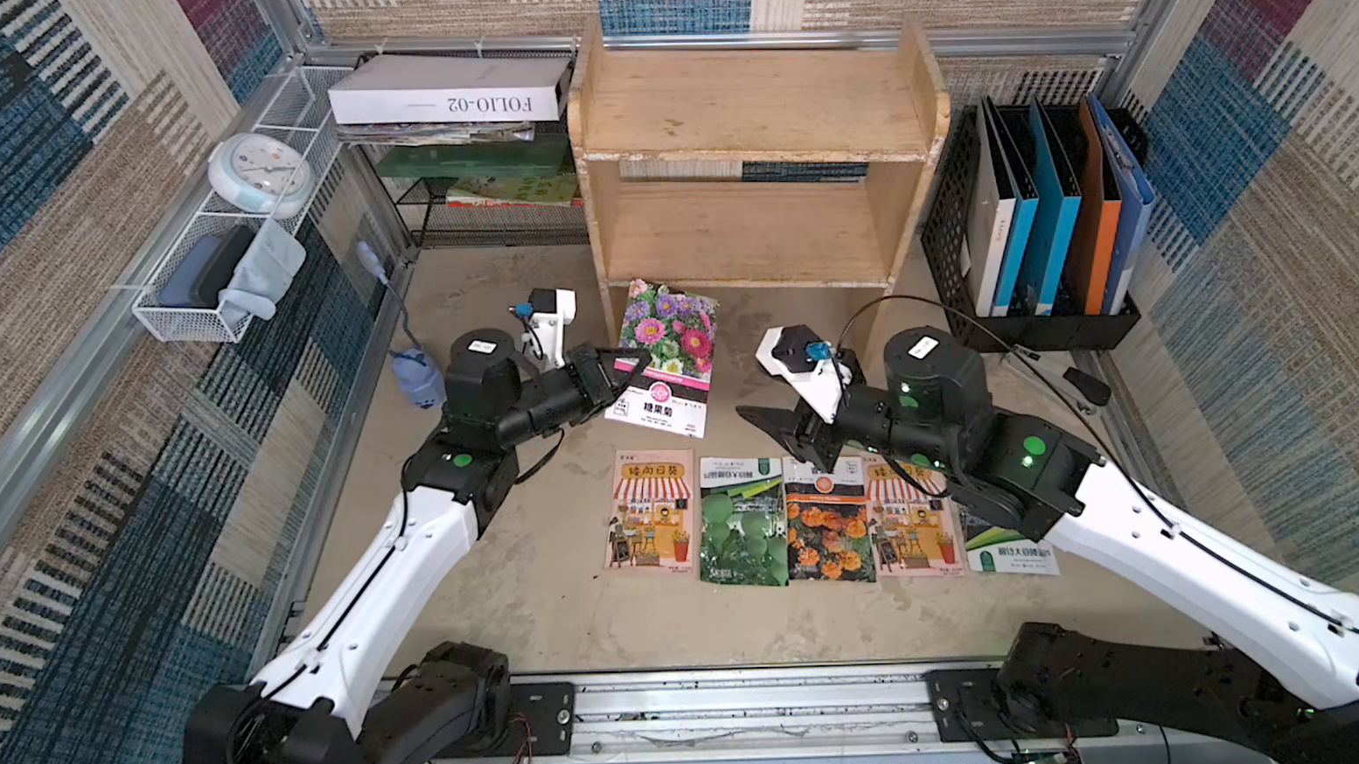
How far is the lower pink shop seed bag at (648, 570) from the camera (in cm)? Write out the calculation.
Actual size ≈ 11.6 cm
Edges: (604, 568), (693, 572)
Size in pixels = sqrt((693 - 604)^2 + (572 - 568)^2) = 89 px
Focal length ≈ 660 px
Depth = focal length * actual size / size in pixels = 660 * 11.6 / 89 = 86.0 cm
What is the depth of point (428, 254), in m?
1.222
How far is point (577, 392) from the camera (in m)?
0.678
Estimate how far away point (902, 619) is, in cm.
82.3
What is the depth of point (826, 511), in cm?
90.0
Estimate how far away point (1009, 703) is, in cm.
66.6
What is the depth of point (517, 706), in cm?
76.0
